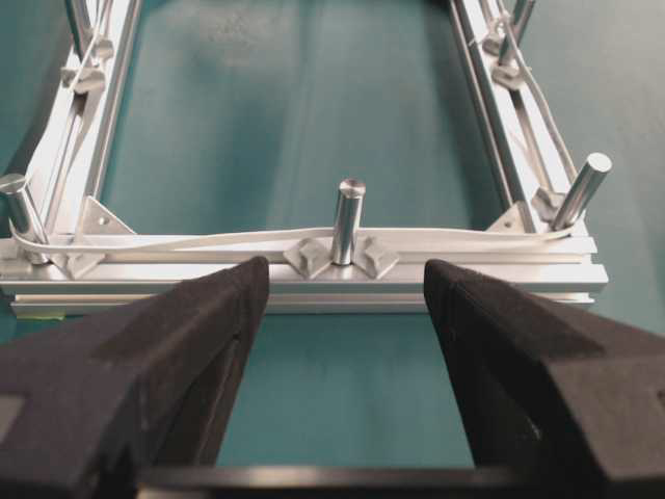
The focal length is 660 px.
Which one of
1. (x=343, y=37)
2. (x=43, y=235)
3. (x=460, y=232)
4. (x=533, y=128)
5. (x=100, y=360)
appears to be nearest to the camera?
(x=100, y=360)

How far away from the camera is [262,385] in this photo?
1.071 feet

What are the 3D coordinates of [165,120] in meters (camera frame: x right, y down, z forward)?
(-0.103, -0.084, 0.440)

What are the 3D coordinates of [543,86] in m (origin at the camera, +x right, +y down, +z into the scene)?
(0.168, -0.120, 0.497)

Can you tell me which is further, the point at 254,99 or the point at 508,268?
the point at 254,99

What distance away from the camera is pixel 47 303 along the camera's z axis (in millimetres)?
331

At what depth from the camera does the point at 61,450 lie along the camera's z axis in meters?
0.09

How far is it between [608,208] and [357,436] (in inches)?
9.02

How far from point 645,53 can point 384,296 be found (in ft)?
1.15

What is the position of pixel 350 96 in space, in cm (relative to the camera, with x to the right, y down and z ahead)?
(2.1, -10.7, 47.1)

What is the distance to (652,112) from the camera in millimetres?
488

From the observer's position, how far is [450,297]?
0.14m

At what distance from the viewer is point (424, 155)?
1.441 feet

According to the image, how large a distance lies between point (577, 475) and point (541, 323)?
2.8 centimetres

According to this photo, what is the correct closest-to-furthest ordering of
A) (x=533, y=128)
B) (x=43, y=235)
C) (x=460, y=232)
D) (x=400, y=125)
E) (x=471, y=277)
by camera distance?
(x=471, y=277), (x=43, y=235), (x=460, y=232), (x=533, y=128), (x=400, y=125)

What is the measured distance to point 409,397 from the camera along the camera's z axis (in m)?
0.33

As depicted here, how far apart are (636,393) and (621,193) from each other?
0.38m

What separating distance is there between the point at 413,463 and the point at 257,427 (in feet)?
0.24

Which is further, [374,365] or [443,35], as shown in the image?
[443,35]

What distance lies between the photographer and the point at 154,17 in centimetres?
51.1

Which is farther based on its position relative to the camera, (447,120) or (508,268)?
(447,120)

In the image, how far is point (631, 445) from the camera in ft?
0.27
